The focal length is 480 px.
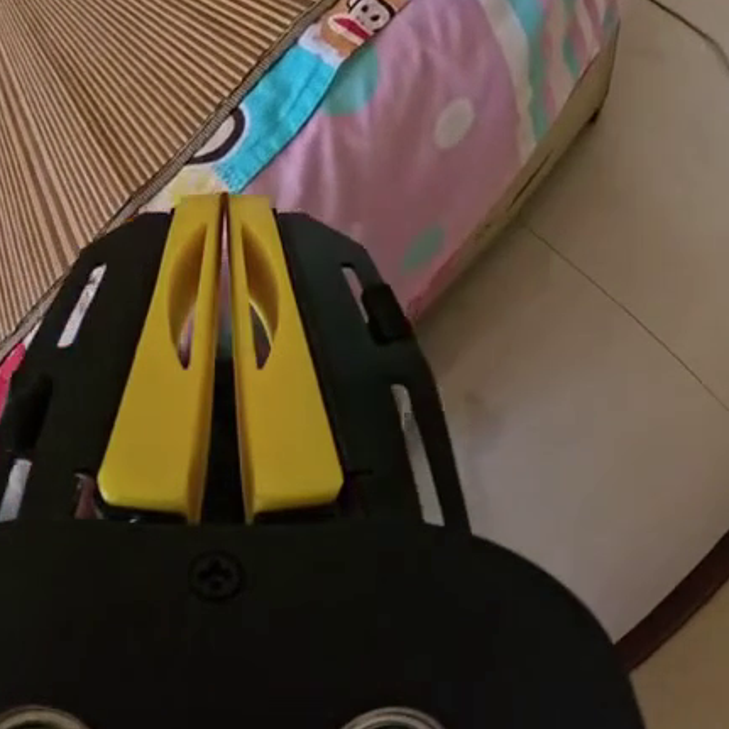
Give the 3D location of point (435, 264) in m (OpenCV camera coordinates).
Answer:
(0.077, -0.102, 0.508)

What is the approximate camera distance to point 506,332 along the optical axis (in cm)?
84.0

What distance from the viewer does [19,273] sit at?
0.357 metres

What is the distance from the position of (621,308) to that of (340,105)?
689 mm

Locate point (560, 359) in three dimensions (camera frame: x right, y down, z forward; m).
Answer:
(0.334, 0.006, 0.813)

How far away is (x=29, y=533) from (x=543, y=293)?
2.849 feet

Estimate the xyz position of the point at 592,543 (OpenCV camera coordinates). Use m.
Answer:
(0.384, 0.309, 0.764)

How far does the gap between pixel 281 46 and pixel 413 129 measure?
11.8 cm

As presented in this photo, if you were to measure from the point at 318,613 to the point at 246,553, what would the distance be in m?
0.011

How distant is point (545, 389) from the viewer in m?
0.816

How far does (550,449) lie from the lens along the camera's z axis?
2.637ft

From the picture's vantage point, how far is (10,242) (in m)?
0.370

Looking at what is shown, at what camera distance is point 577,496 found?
2.567 feet

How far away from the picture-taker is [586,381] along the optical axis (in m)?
0.801

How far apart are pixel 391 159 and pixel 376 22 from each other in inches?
3.99

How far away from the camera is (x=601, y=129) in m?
0.819

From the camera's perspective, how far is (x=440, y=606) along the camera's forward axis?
57 mm

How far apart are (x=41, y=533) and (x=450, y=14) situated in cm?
37.4
